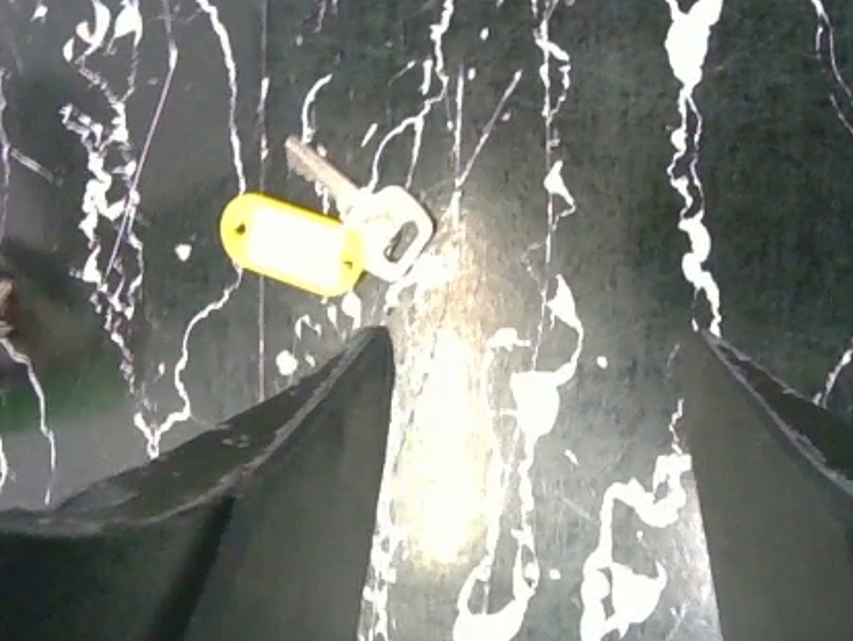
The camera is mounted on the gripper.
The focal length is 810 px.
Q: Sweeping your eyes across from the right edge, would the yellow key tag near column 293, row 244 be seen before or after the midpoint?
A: after
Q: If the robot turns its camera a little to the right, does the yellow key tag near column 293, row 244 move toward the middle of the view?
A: no
